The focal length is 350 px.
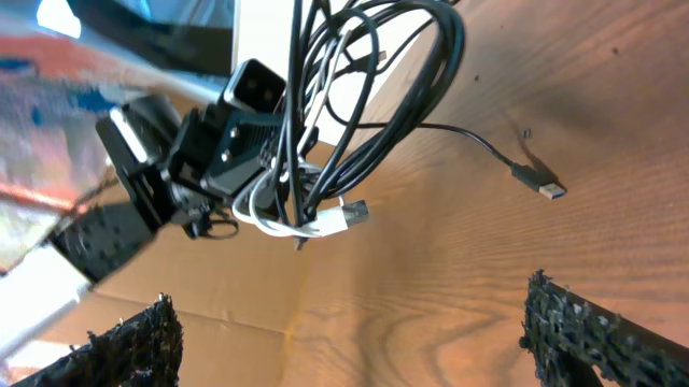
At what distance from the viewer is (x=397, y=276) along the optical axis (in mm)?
456

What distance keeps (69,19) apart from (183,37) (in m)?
0.36

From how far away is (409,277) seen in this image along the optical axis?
0.43 m

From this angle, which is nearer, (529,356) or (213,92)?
(529,356)

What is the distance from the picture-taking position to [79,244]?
0.29m

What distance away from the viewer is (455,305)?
1.067 ft

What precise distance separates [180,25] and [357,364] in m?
0.92

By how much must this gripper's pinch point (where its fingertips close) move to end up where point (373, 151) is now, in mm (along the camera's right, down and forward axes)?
(14, -53, 62)

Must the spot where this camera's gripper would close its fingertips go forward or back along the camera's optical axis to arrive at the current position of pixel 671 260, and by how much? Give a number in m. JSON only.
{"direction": "forward", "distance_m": 0.080}

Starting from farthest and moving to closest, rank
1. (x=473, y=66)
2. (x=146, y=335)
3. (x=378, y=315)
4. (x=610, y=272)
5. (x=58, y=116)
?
(x=58, y=116) > (x=378, y=315) > (x=473, y=66) > (x=610, y=272) > (x=146, y=335)

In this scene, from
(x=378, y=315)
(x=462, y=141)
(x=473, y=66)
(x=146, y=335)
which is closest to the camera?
(x=146, y=335)

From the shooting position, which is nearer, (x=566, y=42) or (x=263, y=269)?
(x=566, y=42)

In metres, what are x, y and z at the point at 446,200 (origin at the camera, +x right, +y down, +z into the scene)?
(0.120, 0.010, 0.398)

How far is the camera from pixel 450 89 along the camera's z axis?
0.47 meters

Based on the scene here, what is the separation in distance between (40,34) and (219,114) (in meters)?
1.13

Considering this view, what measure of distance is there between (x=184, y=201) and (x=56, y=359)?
0.83 m

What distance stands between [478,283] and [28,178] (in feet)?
3.61

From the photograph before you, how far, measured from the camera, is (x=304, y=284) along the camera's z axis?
3.272ft

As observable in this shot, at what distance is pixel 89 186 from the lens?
927 mm

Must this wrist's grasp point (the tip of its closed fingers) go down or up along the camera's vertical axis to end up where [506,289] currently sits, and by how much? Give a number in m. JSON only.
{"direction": "down", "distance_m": 0.042}

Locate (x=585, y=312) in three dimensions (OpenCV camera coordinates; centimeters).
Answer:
(5.1, 2.5, 7.2)

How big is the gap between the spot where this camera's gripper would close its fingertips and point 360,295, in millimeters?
488

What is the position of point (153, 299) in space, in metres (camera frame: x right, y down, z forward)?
(-0.486, 0.279, 0.897)

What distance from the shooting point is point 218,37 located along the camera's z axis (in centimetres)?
91.0

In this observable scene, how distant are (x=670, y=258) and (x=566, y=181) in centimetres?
8.4

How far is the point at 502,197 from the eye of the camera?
309mm

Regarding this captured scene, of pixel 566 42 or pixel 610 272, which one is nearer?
pixel 610 272
